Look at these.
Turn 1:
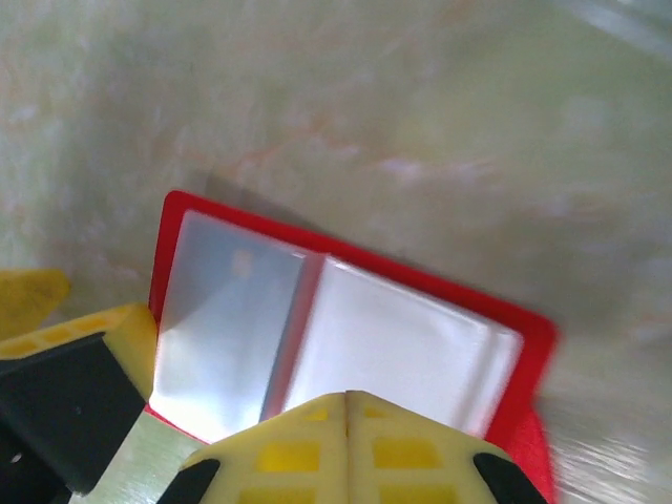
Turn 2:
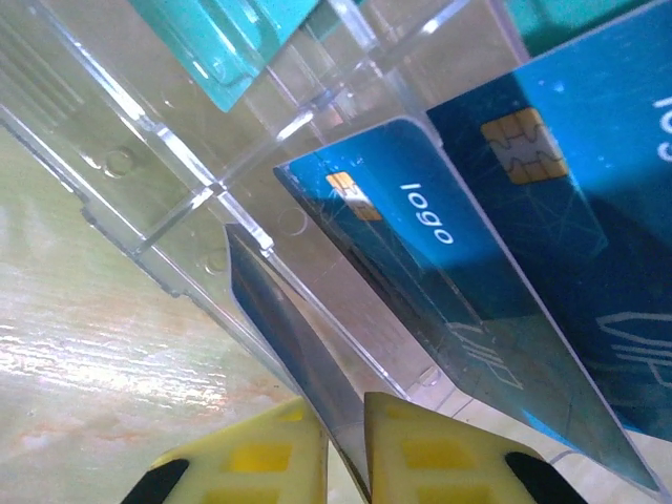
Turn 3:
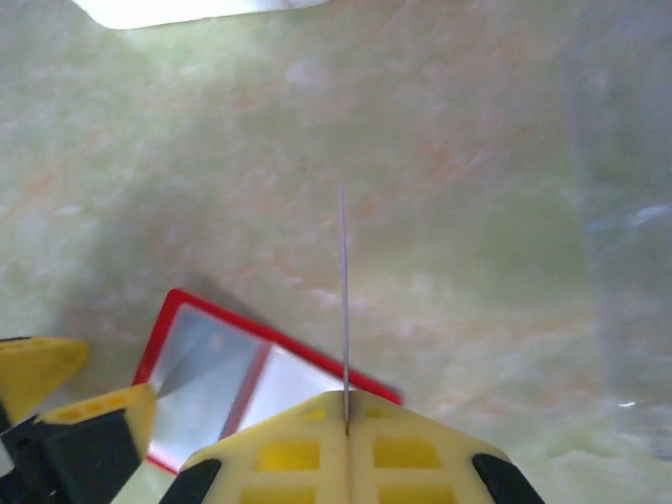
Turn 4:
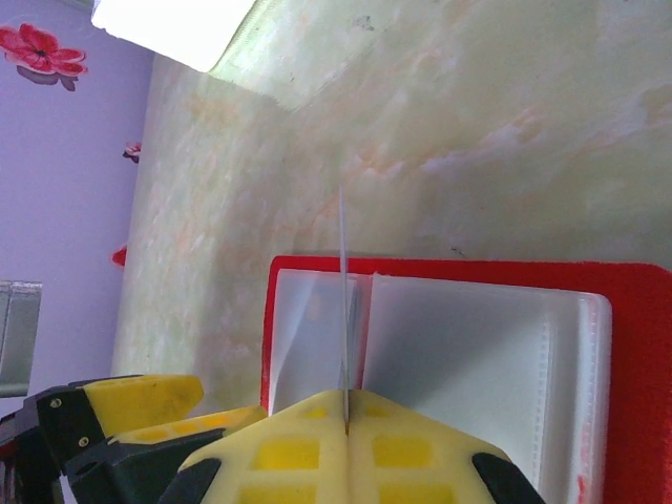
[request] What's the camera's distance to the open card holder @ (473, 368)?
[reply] Its depth is about 10.4 centimeters.
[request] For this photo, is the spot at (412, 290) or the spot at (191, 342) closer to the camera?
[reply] The spot at (412, 290) is in front.
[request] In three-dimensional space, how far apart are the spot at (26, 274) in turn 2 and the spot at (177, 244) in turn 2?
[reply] Around 4.0 centimeters, point to point.
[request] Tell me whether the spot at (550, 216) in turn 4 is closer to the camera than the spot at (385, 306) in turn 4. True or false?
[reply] True.
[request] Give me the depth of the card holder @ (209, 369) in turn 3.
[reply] Its depth is about 25.7 centimeters.
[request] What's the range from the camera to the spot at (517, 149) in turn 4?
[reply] Around 11.2 centimeters.
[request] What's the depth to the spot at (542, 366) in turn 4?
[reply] Somewhere near 9.1 centimeters.
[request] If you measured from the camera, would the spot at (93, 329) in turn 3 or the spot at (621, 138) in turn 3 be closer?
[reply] The spot at (621, 138) in turn 3 is nearer.
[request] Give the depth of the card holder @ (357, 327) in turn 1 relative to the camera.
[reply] Its depth is about 15.4 centimeters.
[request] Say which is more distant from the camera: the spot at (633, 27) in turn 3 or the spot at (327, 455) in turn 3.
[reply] Probably the spot at (633, 27) in turn 3.
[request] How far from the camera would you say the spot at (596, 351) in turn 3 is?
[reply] 19.5 centimeters from the camera.
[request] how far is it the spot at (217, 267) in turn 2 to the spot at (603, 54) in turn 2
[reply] Approximately 10.4 centimeters.
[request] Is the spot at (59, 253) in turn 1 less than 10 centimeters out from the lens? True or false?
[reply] False.
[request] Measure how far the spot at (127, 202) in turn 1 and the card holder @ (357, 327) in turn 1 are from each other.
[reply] It's about 13.9 centimeters.
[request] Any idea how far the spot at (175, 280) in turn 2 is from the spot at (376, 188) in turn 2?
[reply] Around 7.8 centimeters, point to point.
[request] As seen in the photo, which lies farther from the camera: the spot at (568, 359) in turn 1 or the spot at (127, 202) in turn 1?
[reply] The spot at (127, 202) in turn 1, by depth.
